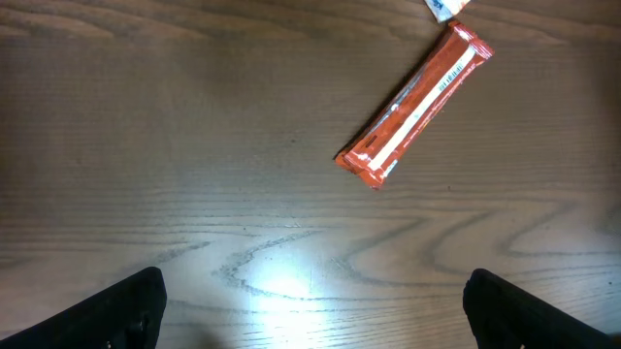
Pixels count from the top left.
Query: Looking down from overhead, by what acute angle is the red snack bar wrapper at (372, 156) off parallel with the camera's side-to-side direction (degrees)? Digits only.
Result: 50
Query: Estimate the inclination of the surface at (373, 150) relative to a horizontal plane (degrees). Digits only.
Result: 8
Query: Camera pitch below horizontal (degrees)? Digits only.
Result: 77
